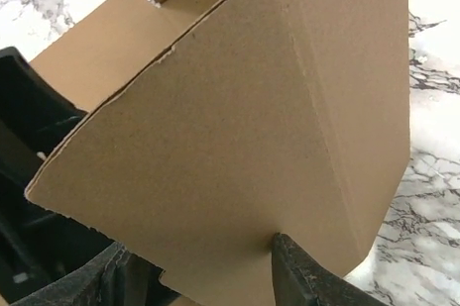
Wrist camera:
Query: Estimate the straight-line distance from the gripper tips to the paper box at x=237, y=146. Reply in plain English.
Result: From the fingertips, the distance to the paper box at x=237, y=146 comes to 46 mm.
